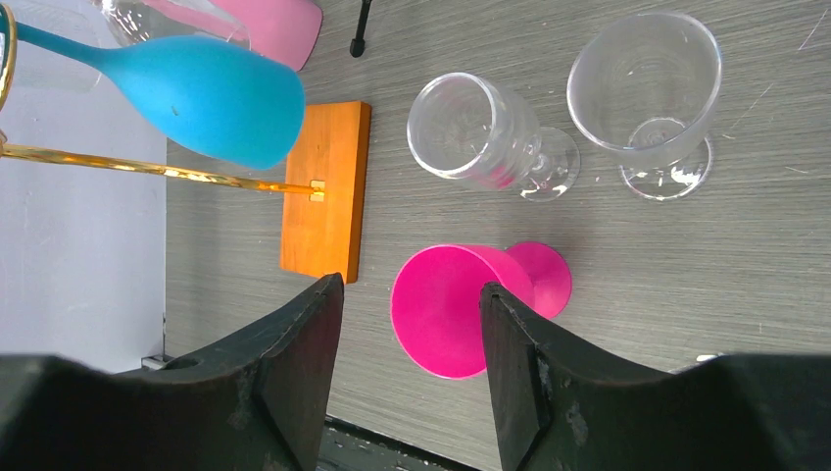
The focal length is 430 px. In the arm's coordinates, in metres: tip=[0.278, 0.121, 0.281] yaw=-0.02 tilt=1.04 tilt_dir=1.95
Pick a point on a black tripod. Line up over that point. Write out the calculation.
Black tripod: pixel (356, 48)
Going straight down, the gripper lands at: (584, 265)
Gap right in the image ≈ -0.249 m
Gap up in the image ≈ 0.252 m
Image right, in the arm's axes = (cos(yaw), sin(yaw)) = (cos(-0.02), sin(-0.02)) = (1.000, -0.020)
Image up, in the arm's axes = (-sin(yaw), cos(yaw)) = (0.020, 1.000)
Move = gap right × image right + gap up × image up = -0.249 × (1.000, -0.020) + 0.252 × (0.020, 1.000) = (-0.244, 0.257) m
Goal = tip + move = (0.278, 0.121) + (-0.244, 0.257) = (0.034, 0.378) m
Distance to move = √((-0.244)² + 0.257²) = 0.354 m
Already lined up (within 0.02 m)? 0.354 ≥ 0.02, so no
